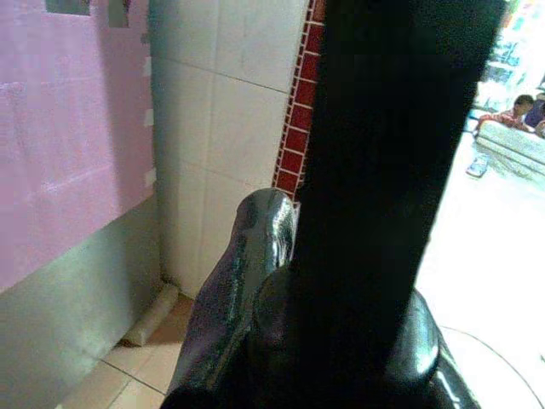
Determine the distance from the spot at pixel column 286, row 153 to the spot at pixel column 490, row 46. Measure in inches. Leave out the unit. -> 28.7
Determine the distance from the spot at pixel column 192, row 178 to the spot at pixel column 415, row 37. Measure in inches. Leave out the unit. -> 35.4
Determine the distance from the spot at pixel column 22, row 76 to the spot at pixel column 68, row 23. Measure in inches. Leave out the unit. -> 4.2
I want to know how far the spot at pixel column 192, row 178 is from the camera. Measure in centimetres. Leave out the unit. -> 91.5
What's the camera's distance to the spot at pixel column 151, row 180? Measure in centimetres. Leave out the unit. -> 81.8
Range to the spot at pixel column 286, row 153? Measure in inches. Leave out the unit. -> 30.3
